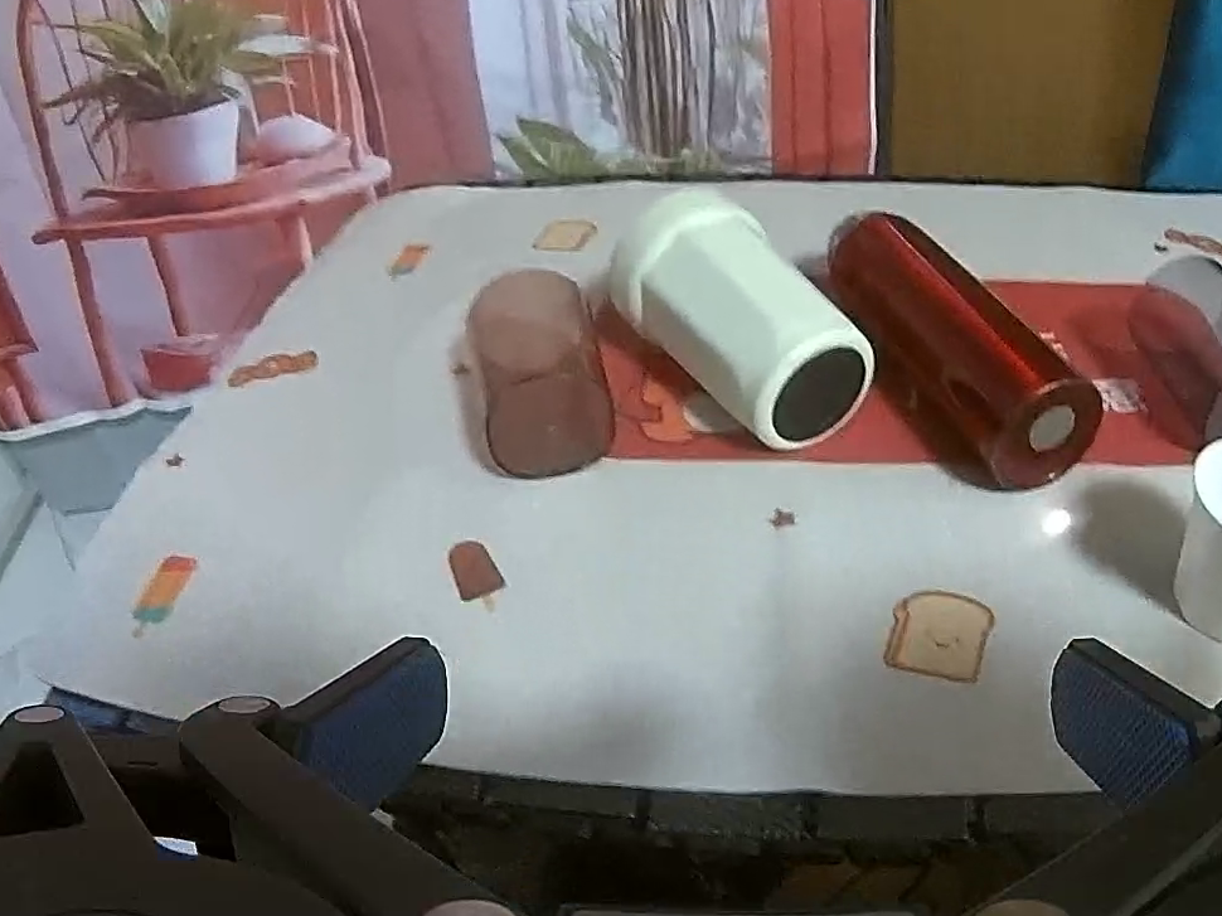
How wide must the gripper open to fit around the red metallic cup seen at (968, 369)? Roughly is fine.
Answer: Roughly 76 millimeters
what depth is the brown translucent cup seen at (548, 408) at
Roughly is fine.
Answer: Roughly 435 millimeters
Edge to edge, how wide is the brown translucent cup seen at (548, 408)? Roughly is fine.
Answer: Roughly 58 millimeters
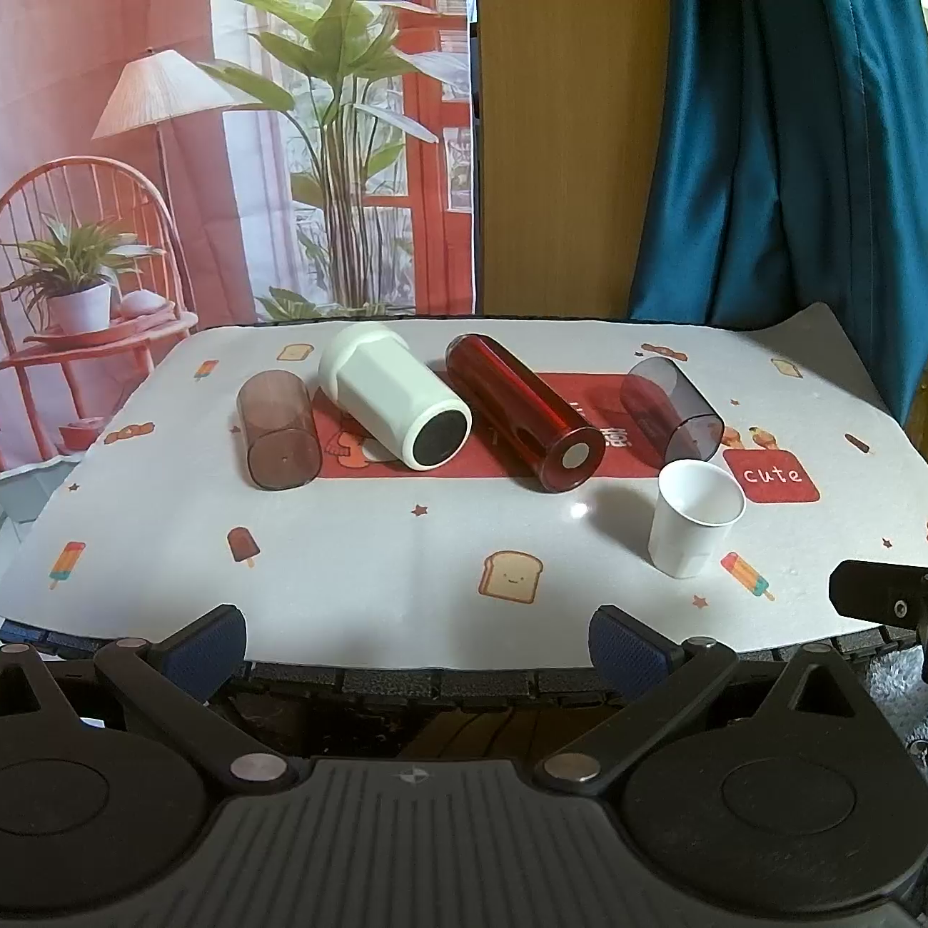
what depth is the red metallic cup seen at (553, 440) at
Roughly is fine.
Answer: Roughly 403 millimeters
